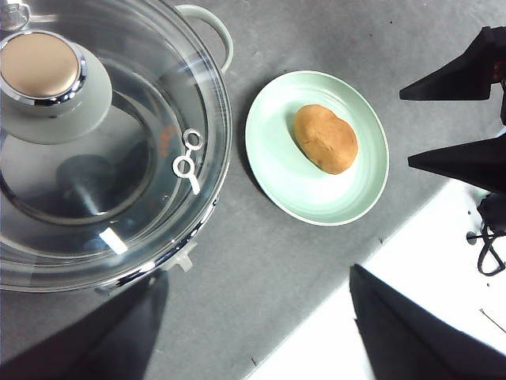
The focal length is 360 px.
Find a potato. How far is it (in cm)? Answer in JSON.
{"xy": [326, 138], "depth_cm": 43.7}
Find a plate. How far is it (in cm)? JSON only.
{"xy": [273, 170], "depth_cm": 44.6}
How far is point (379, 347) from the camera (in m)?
0.101
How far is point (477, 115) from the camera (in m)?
0.593
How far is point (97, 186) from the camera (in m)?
0.337
